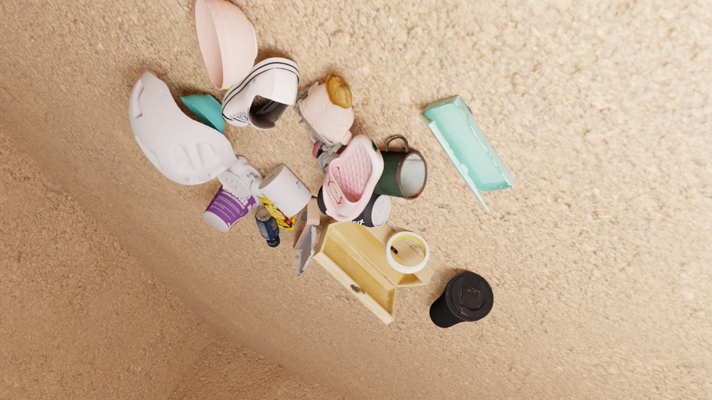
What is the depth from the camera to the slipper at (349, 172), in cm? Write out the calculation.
Opposite edges: (367, 136), (330, 217)
Actual size parallel to the image plane ≈ 15.9 cm
Size in pixels = sqrt((367 - 330)^2 + (217 - 136)^2) = 89 px
Focal length ≈ 510 px
Depth = focal length * actual size / size in pixels = 510 * 15.9 / 89 = 91.1 cm
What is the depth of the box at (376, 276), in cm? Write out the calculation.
Opposite edges: (318, 239), (394, 311)
Actual size parallel to the image plane ≈ 24.9 cm
Size in pixels = sqrt((394 - 318)^2 + (311 - 239)^2) = 105 px
Depth = focal length * actual size / size in pixels = 510 * 24.9 / 105 = 120.9 cm
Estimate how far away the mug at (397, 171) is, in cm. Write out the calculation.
Opposite edges: (401, 135), (390, 196)
Actual size parallel to the image plane ≈ 11.1 cm
Size in pixels = sqrt((401 - 390)^2 + (196 - 135)^2) = 62 px
Depth = focal length * actual size / size in pixels = 510 * 11.1 / 62 = 91.3 cm
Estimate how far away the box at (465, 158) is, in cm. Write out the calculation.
Opposite edges: (437, 100), (498, 190)
Actual size parallel to the image plane ≈ 17.1 cm
Size in pixels = sqrt((498 - 437)^2 + (190 - 100)^2) = 109 px
Depth = focal length * actual size / size in pixels = 510 * 17.1 / 109 = 80.0 cm
